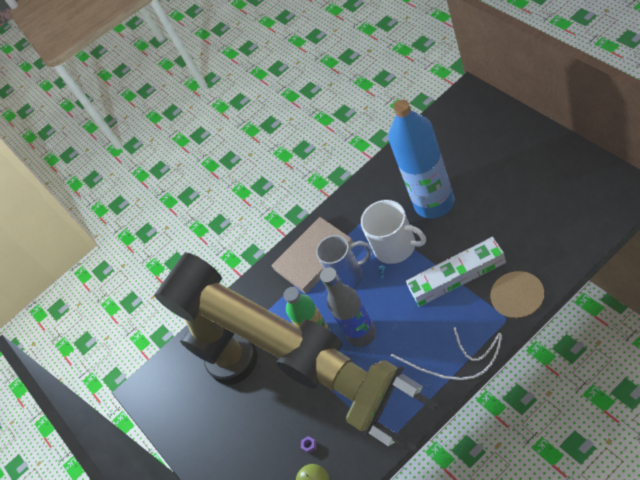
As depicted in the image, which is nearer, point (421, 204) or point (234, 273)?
point (421, 204)

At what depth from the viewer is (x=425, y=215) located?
191.2cm

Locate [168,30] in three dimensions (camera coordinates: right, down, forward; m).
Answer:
(-0.517, -0.715, 3.089)

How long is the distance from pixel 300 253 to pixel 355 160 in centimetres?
102.7

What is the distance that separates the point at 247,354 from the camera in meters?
1.82

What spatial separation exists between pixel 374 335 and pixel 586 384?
2.500 ft

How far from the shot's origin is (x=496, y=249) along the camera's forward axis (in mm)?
1779

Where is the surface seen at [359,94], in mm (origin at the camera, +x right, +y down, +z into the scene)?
(134, -493, 3069)

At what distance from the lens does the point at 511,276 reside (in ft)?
5.82

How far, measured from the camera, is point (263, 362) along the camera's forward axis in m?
1.84

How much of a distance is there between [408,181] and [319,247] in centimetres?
22.4

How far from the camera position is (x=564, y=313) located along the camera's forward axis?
7.876 ft

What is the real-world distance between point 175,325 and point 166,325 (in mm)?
31

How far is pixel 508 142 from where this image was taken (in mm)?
1963

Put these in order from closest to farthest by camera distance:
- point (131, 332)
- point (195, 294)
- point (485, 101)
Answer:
point (195, 294)
point (485, 101)
point (131, 332)

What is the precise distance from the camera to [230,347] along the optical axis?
5.854ft

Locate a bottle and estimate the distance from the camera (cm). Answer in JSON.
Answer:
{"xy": [348, 310], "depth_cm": 168.1}

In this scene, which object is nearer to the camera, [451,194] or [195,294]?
[195,294]
